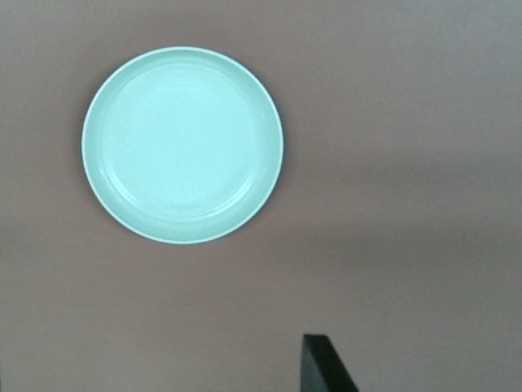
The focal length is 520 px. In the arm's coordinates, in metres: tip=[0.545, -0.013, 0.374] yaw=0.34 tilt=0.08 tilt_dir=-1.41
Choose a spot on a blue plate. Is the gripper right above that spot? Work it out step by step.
Blue plate: pixel (183, 130)
Going straight down, the gripper lands at: (179, 148)
Gap right in the image ≈ 0.004 m
Gap up in the image ≈ 0.019 m
Image right, in the arm's axes = (cos(yaw), sin(yaw)) = (cos(0.34), sin(0.34)) = (0.943, 0.333)
Image up, in the arm's axes = (-sin(yaw), cos(yaw)) = (-0.333, 0.943)
Move = gap right · image right + gap up · image up = 0.004 · (0.943, 0.333) + 0.019 · (-0.333, 0.943) = (-0.003, 0.019) m
Goal = tip + move = (0.545, -0.013) + (-0.003, 0.019) = (0.542, 0.006) m
Distance to move = √((-0.003)² + 0.019²) = 0.019 m
Lined up (within 0.02 m)? 0.019 < 0.02, so yes
